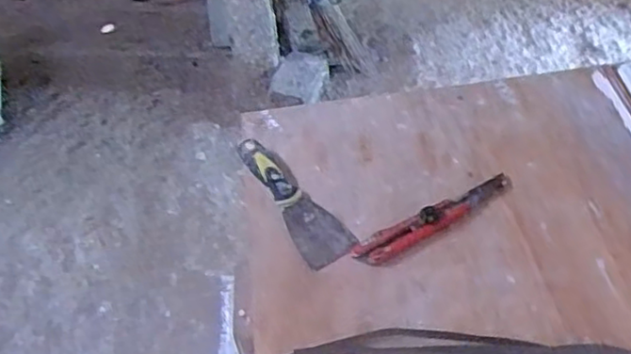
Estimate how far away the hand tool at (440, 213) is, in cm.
70.7
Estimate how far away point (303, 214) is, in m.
0.725
